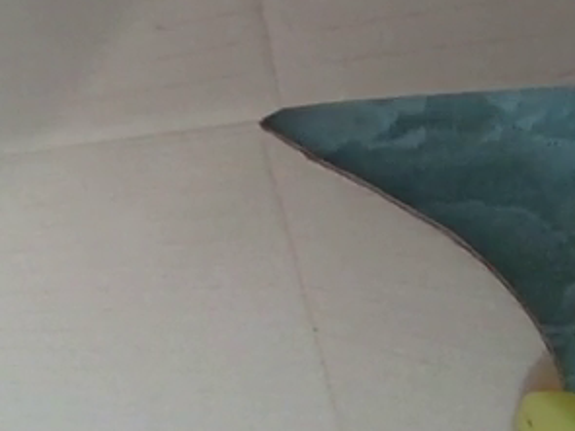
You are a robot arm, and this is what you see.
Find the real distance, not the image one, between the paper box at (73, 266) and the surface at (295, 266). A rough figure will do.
~4 centimeters
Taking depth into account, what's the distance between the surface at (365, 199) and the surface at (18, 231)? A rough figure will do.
~7 centimeters
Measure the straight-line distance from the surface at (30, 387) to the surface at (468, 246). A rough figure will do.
~9 centimeters
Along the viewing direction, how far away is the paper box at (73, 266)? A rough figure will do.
~14 centimeters
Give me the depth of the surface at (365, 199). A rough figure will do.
~11 centimeters
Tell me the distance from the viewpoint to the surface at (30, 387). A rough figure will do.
~16 centimeters
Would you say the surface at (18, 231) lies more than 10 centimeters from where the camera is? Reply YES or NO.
YES
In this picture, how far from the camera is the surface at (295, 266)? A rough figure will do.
~12 centimeters
